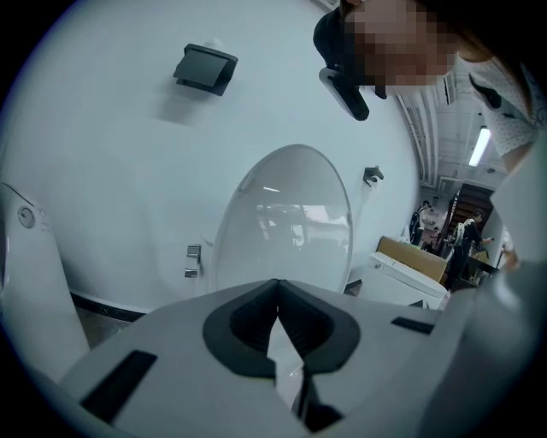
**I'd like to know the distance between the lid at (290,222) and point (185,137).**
~16.5 inches

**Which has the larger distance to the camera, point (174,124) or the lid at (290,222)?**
Point (174,124)

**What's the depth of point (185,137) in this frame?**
~12.6 inches

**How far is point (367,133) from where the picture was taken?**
~28.4 inches

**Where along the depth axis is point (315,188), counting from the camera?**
~10.3 inches

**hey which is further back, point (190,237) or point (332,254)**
Point (190,237)

